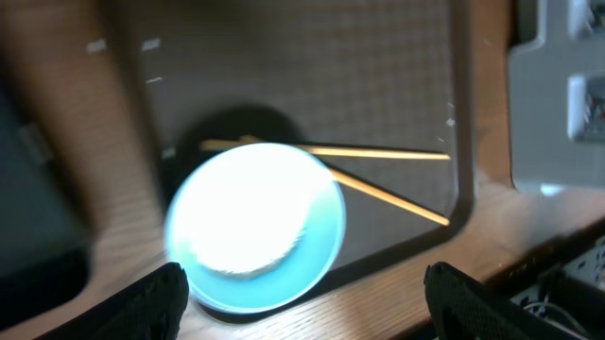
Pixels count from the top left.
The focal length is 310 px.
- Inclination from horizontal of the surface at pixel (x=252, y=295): 76 degrees
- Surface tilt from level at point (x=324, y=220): 72 degrees
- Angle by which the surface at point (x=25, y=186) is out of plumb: 89 degrees
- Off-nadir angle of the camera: 23 degrees
